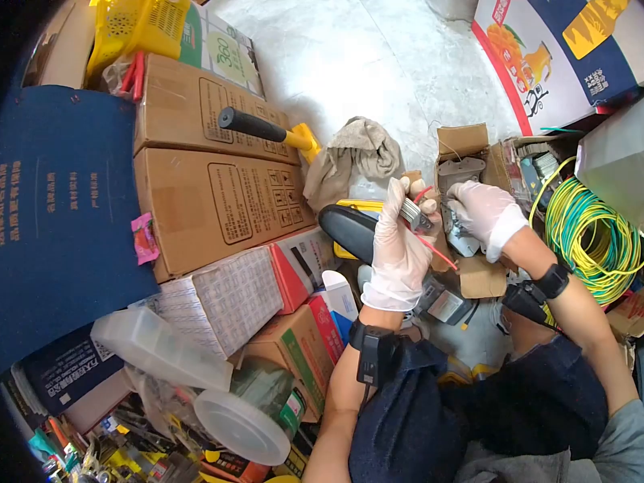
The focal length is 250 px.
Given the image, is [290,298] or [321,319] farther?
[321,319]

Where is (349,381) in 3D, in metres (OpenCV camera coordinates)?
(0.032, 0.186, 0.289)

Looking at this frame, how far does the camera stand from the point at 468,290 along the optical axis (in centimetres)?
35.4

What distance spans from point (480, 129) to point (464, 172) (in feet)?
0.386

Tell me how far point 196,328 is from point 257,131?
0.925 ft

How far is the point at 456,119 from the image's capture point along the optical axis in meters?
0.438

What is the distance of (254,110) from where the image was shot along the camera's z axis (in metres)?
0.412

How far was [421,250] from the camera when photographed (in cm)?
27.2

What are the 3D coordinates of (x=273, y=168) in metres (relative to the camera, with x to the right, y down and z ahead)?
(-0.095, -0.140, 0.455)

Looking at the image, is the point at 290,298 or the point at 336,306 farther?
the point at 336,306

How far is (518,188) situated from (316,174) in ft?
1.395

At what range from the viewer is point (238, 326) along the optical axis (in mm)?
250

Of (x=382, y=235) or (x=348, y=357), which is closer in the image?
(x=382, y=235)

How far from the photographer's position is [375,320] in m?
0.278

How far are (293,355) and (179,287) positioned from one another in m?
0.155

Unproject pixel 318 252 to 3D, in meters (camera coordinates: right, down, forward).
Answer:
(-0.006, 0.020, 0.441)

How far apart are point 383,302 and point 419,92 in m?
0.473

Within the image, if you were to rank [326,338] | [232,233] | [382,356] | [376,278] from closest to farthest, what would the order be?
[382,356] < [376,278] < [232,233] < [326,338]

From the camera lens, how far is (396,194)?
0.244 metres

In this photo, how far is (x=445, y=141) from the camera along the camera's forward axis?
31.8 centimetres

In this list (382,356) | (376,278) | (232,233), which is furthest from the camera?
(232,233)

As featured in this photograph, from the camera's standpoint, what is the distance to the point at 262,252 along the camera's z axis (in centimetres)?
31.5

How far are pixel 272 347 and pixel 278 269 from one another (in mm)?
106
